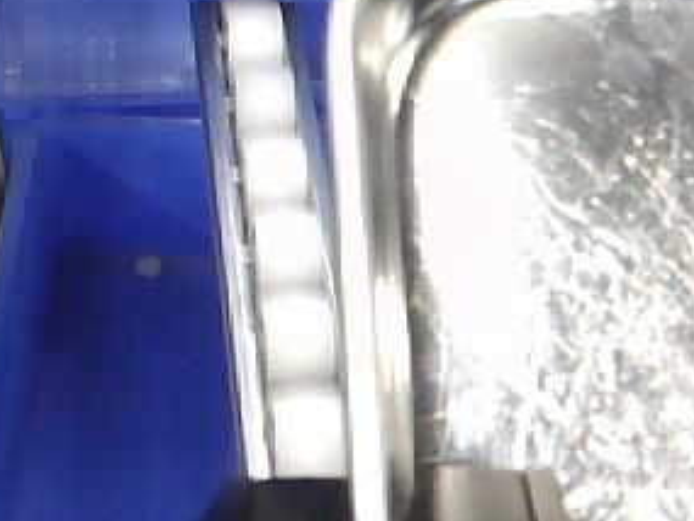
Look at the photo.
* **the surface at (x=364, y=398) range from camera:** 12 cm.
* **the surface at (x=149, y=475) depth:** 91 cm.
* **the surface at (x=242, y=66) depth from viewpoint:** 42 cm.
